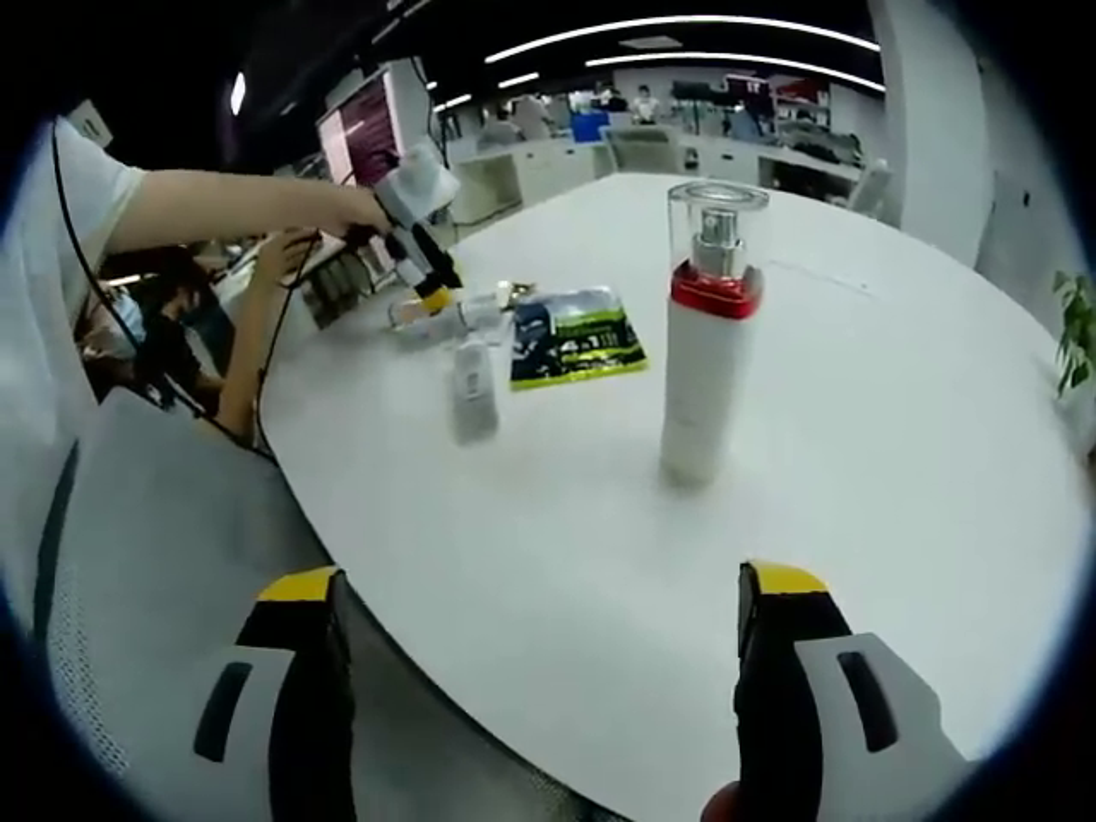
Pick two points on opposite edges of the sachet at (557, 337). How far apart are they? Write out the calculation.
True span ~ 11.7 cm
Opposite edges: (512, 344), (631, 326)
Apparent span = sqrt((631 - 512)**2 + (344 - 326)**2) = 120 px
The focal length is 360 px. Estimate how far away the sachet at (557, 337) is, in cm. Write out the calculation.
Depth = focal length * true span / apparent span = 360 * 11.7 / 120 = 35.1 cm
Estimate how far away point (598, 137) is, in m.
2.135
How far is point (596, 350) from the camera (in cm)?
32.3
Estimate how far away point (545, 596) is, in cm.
18.5
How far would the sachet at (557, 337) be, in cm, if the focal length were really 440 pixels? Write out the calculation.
Depth = focal length * true span / apparent span = 440 * 11.7 / 120 = 42.9 cm
